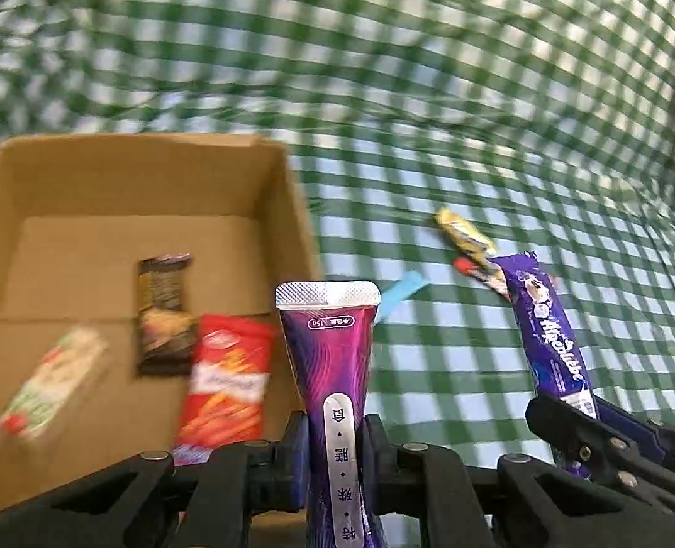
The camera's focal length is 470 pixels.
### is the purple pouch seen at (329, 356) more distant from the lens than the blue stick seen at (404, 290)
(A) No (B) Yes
A

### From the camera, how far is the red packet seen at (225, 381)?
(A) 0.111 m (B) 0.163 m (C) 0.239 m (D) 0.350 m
D

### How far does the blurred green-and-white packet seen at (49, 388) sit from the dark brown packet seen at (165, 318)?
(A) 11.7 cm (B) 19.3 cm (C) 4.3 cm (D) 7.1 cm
A

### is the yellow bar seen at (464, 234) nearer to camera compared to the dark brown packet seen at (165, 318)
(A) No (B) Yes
A

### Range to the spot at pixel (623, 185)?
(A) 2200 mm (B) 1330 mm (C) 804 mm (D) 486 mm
C

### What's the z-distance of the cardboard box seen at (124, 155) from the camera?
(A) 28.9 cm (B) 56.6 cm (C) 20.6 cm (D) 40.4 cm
D

